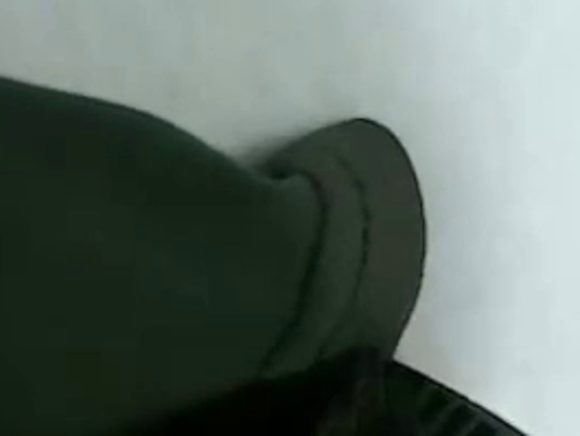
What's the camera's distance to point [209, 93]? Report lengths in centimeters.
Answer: Point [209, 93] sits about 11.4 cm away.
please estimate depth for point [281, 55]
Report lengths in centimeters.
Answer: Around 11.3 cm.
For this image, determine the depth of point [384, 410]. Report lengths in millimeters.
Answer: 116 mm from the camera.
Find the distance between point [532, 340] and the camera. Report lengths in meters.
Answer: 0.115 m, roughly.
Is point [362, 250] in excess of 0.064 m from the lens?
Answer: Yep.
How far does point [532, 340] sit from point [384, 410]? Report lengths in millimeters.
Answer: 20 mm or so.
